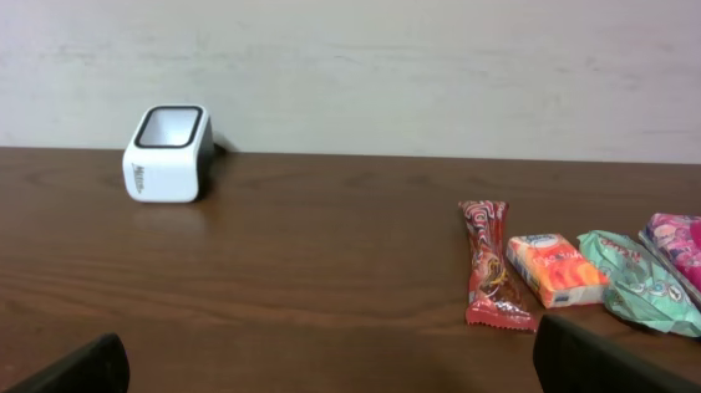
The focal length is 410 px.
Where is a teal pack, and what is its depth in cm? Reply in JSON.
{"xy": [645, 297], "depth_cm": 30.2}
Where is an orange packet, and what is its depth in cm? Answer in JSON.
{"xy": [565, 281], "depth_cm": 32.9}
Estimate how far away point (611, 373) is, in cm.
7.0
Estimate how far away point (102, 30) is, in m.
0.546
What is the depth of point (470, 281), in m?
0.348
